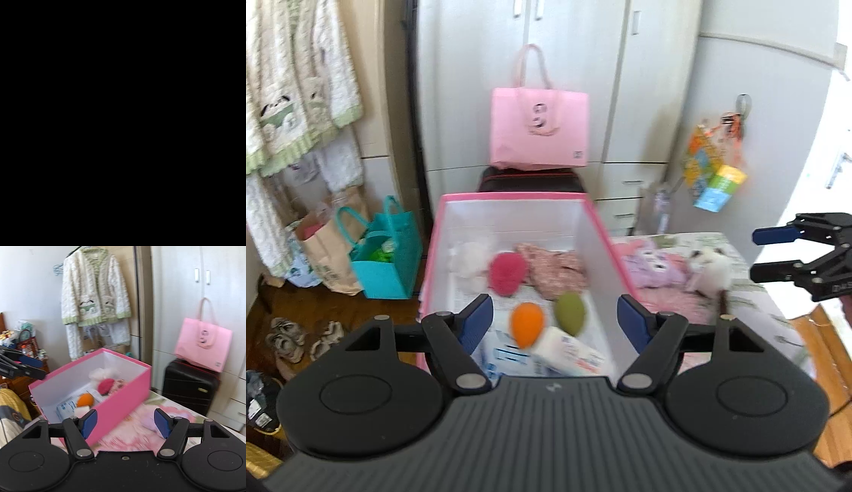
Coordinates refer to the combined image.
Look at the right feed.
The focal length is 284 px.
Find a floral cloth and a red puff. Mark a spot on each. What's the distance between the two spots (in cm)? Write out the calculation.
Floral cloth: pixel (556, 269), depth ≈ 37.7 cm
Red puff: pixel (507, 272), depth ≈ 36.8 cm
Gap across the image ≈ 6.4 cm
Depth gap = 37.7 - 36.8 = 0.9 cm
Total distance = √(gap across the image² + depth gap²) = √(6.4² + 0.9²) = 6.5 cm
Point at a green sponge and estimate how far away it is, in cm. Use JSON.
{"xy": [569, 313], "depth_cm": 34.0}
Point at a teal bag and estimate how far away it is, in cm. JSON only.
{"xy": [385, 261], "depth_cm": 78.0}
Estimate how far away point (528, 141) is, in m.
0.864
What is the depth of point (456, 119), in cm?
87.7
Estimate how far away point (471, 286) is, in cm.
36.4
